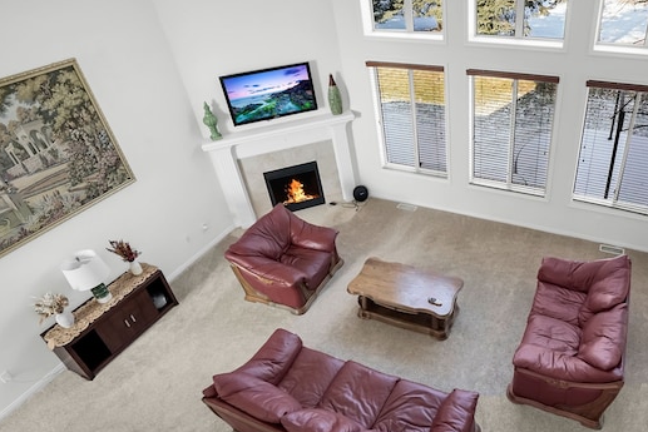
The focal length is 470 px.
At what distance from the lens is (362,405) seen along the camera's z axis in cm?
400

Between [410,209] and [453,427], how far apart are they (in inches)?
162

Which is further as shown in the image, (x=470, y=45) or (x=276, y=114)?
(x=276, y=114)

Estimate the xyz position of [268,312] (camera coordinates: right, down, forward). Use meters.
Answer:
(-0.67, 1.18, 5.81)

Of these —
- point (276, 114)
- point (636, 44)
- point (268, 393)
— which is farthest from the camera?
point (276, 114)

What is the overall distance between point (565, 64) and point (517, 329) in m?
2.93

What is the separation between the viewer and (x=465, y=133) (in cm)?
605

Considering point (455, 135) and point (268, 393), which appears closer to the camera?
point (268, 393)

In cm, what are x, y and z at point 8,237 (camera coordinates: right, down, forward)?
(-318, 21, 495)

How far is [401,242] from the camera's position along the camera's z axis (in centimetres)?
647

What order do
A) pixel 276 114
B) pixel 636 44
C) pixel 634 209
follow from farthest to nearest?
pixel 276 114
pixel 634 209
pixel 636 44

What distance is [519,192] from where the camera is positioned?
6.15m

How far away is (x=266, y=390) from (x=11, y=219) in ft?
10.6

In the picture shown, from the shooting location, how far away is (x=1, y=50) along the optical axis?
15.3 ft

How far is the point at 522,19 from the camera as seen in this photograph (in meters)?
5.02

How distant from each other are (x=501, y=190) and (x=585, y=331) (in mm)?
2646

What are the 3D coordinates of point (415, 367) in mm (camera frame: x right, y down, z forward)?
(945, 1557, 4772)

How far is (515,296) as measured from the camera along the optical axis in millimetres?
5318

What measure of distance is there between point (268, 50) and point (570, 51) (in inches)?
144

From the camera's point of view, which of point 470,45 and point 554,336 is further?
point 470,45

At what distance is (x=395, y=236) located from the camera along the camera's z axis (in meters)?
6.60

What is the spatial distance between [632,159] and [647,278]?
1392mm

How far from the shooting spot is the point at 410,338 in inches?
199
